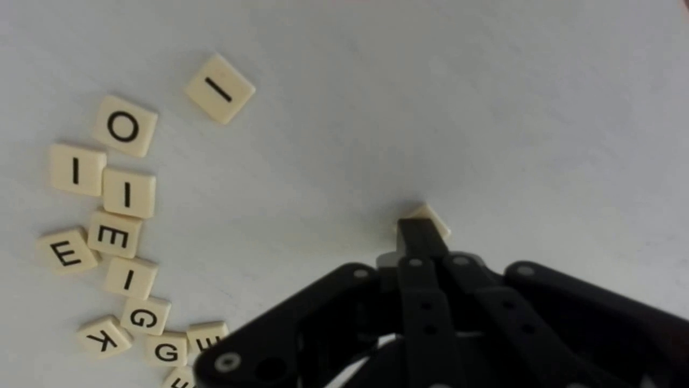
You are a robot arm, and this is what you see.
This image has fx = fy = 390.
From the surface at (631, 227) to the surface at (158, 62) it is 8.3 inches.
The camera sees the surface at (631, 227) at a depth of 7.2 inches.
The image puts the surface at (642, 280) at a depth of 7.8 inches.
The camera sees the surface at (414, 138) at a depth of 6.2 inches.
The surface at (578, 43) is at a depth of 5.8 inches.
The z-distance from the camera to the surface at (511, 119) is 6.2 inches.
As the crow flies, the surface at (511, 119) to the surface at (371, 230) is 2.9 inches.
